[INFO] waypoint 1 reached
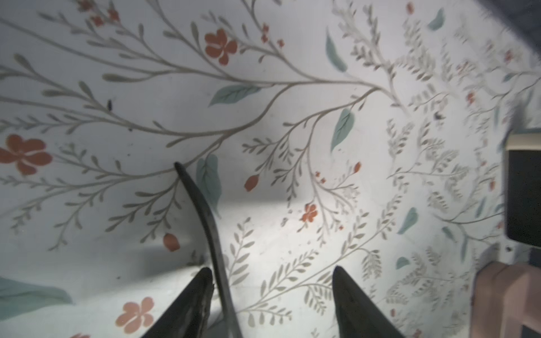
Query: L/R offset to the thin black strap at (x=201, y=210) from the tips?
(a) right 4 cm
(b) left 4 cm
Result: (b)
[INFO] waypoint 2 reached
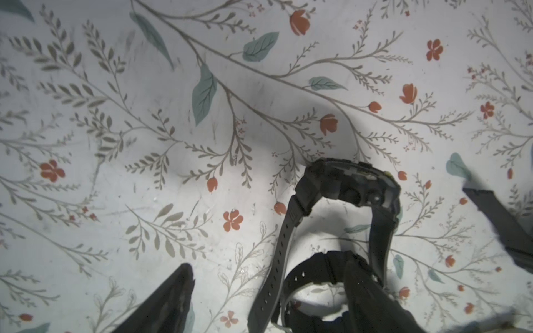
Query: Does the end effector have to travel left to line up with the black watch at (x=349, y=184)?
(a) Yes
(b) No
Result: (b)
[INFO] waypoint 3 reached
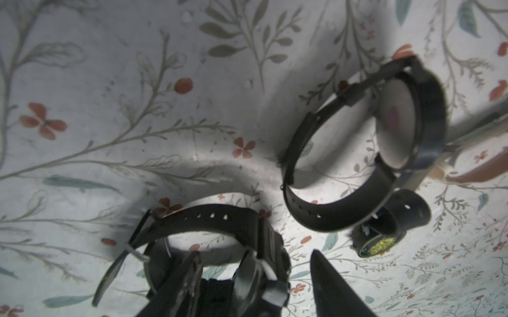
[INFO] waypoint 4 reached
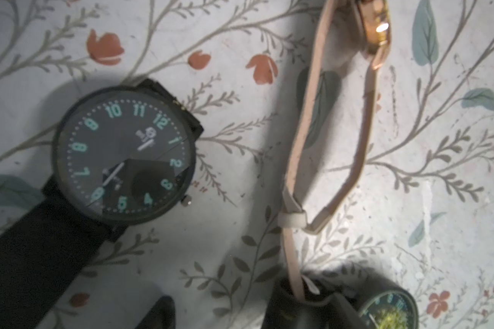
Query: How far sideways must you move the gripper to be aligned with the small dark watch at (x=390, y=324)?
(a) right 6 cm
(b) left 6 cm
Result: (a)
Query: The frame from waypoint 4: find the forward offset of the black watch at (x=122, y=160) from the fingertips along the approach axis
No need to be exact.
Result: 1 cm.
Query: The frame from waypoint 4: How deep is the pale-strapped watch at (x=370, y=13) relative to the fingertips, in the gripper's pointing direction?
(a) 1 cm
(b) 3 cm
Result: (b)
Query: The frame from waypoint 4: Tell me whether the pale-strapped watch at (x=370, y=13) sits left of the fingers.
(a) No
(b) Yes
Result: (a)
